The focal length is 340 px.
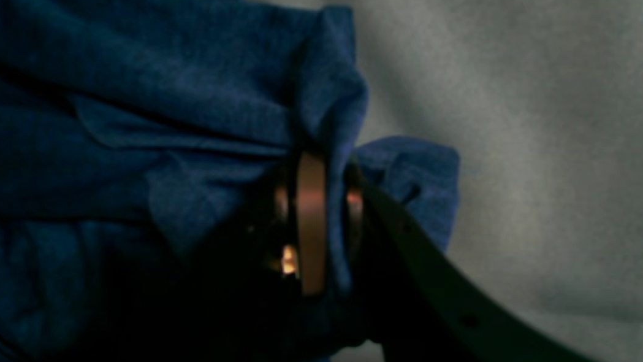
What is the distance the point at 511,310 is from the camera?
0.128 metres

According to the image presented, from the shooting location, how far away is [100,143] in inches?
4.66

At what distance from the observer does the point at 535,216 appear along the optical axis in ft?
0.406

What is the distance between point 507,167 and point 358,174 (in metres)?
0.063

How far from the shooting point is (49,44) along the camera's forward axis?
0.382ft

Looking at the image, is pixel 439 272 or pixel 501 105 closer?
pixel 439 272

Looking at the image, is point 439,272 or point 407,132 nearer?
point 439,272

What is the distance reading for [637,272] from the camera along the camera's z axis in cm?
11.9

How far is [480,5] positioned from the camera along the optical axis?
0.121m

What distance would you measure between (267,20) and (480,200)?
0.100 metres

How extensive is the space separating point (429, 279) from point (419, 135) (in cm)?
7.4

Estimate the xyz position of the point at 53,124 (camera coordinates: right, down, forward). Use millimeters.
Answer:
(-94, -20, 120)

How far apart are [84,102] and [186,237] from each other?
2.35 inches

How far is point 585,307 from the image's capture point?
123 millimetres

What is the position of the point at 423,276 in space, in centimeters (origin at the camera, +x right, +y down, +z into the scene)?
(2.0, 1.9, 6.6)

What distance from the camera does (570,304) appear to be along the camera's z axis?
0.124 metres

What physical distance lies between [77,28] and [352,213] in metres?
0.111

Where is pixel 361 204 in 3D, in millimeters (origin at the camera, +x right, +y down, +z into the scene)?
(11, 7, 93)

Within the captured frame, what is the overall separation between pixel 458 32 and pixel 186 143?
0.105 m

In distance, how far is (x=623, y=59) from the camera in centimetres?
11.4
